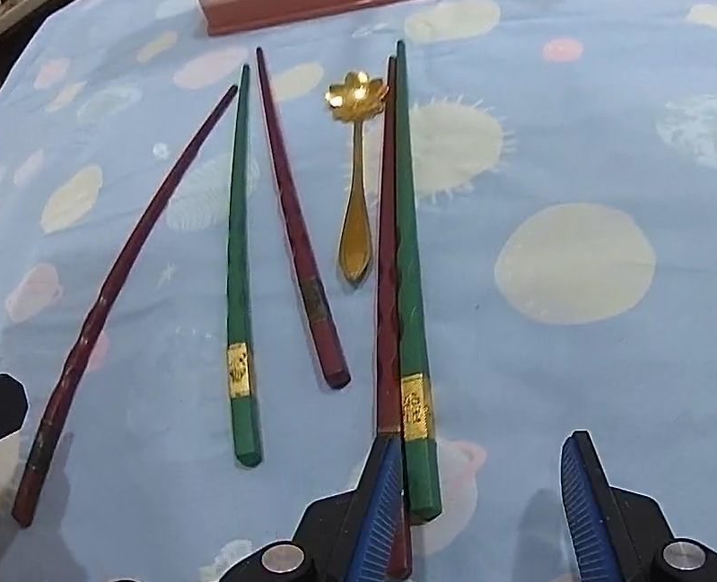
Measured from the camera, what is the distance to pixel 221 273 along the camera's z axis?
0.682 ft

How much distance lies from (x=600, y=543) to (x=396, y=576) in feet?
0.224

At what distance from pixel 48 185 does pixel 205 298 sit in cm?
18.3

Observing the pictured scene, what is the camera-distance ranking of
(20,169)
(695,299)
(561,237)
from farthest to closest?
(20,169) > (561,237) > (695,299)

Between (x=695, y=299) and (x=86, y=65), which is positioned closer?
(x=695, y=299)

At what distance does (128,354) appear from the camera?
0.198 m

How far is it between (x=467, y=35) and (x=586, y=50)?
64 mm

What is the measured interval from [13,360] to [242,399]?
0.446 feet

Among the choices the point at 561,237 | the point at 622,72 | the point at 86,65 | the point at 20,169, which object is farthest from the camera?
the point at 86,65

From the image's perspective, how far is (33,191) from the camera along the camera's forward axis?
0.306 metres

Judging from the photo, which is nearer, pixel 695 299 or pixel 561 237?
pixel 695 299

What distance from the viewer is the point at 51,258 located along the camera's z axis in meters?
0.255

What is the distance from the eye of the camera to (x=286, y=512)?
146mm

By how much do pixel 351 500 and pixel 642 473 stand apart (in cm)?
7.7

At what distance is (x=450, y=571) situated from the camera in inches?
4.86

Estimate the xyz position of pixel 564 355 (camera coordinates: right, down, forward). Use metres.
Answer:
(0.058, 0.018, 0.149)

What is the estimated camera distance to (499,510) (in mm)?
129

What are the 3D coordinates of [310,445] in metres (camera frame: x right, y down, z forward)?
(-0.015, 0.044, 0.157)

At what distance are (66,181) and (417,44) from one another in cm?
21.5

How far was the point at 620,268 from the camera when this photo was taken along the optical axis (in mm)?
159

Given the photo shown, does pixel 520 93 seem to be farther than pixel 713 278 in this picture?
Yes

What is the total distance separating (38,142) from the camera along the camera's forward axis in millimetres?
349

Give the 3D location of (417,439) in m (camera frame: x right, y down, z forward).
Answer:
(0.015, 0.039, 0.144)
